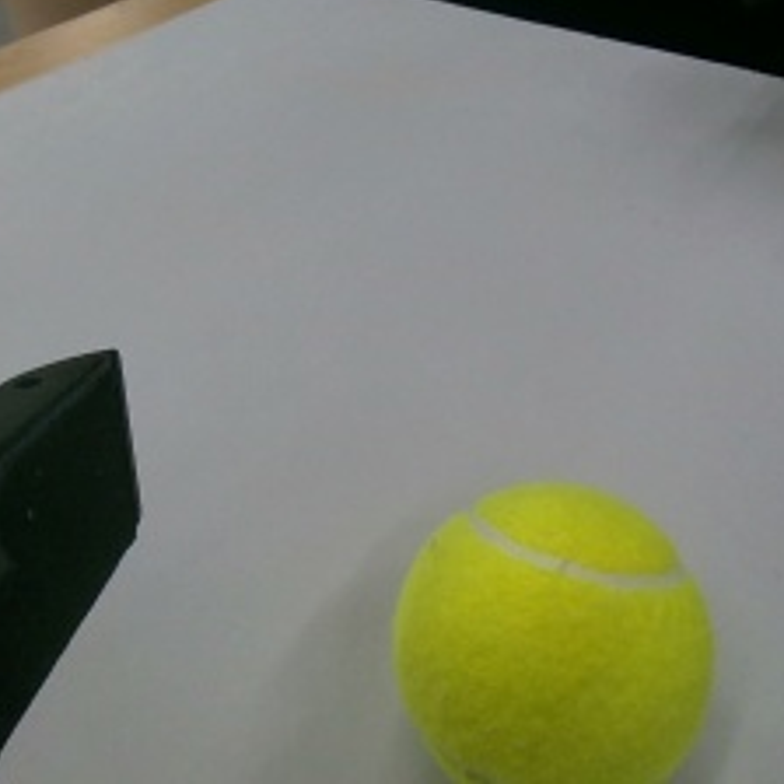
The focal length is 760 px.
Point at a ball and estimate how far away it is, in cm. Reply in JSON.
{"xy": [554, 631], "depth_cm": 13.8}
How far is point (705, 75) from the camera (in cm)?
45.2
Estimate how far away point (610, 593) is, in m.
0.142
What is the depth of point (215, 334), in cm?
28.6
